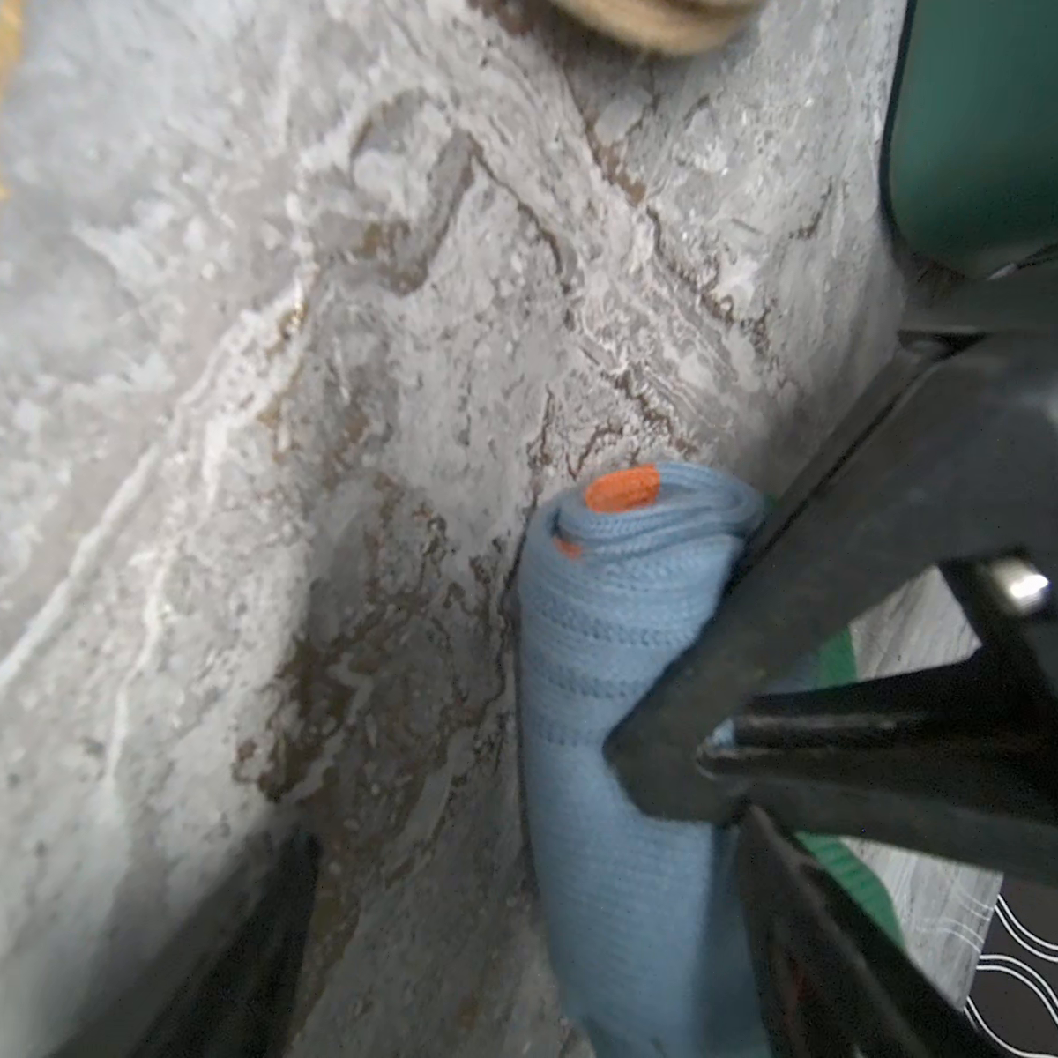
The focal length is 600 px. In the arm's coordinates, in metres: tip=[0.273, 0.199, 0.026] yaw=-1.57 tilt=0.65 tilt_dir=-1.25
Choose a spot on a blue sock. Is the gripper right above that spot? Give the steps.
Blue sock: pixel (577, 727)
Where the gripper would land: (449, 772)
Error right in the image ≈ 0.012 m
Error up in the image ≈ 0.016 m
Image right, in the arm's axes = (cos(yaw), sin(yaw)) = (cos(-1.57), sin(-1.57)) = (0.001, -1.000)
Image up, in the arm's axes = (-sin(yaw), cos(yaw)) = (1.000, 0.001)
Move = error right * image right + error up * image up = 0.012 * (0.001, -1.000) + 0.016 * (1.000, 0.001) = (0.016, -0.012) m
Target = tip + move = (0.273, 0.199) + (0.016, -0.012) = (0.289, 0.187) m
Distance to move = sqrt(0.016^2 + (-0.012)^2) = 0.02000 m
Lined up (within 0.02 m)? 0.02000 >= 0.02, so no
